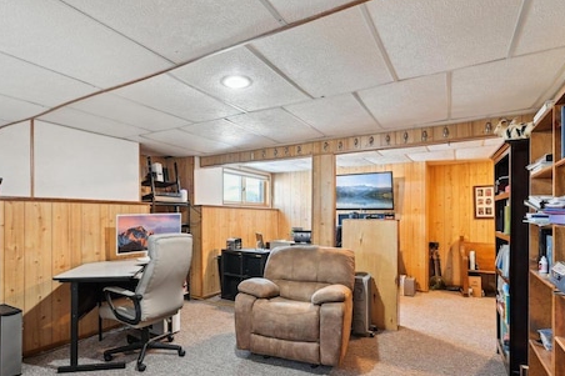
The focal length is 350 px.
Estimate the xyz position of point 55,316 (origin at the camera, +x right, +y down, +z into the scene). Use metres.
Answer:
(-2.26, 1.28, 3.22)

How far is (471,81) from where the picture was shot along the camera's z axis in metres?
2.58

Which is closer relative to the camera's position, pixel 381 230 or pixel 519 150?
pixel 519 150

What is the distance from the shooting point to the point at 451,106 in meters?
3.13

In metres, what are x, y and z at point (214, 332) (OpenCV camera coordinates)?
(-0.75, 1.59, 3.66)

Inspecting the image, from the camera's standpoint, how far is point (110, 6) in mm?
1477

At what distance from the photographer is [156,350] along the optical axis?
313 centimetres

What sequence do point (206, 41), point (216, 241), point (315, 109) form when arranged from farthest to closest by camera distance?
1. point (216, 241)
2. point (315, 109)
3. point (206, 41)

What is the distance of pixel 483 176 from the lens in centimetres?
631

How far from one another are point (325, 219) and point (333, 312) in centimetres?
160

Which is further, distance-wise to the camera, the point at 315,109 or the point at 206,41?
the point at 315,109

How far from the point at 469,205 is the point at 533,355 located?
4.46 metres

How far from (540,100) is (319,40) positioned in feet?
7.10

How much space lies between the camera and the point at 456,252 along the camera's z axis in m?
6.25

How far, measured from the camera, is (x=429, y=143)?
3.83 metres

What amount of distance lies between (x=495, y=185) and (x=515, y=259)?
3.50 ft

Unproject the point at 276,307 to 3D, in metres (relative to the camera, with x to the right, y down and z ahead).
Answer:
(-0.06, 1.05, 2.98)

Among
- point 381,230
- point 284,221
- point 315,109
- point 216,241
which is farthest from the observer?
point 284,221

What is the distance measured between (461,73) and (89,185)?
3.64 metres

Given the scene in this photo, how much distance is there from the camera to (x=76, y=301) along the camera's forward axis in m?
2.77

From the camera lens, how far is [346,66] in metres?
2.26

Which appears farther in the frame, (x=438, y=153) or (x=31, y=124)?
(x=438, y=153)

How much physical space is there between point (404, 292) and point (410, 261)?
643mm
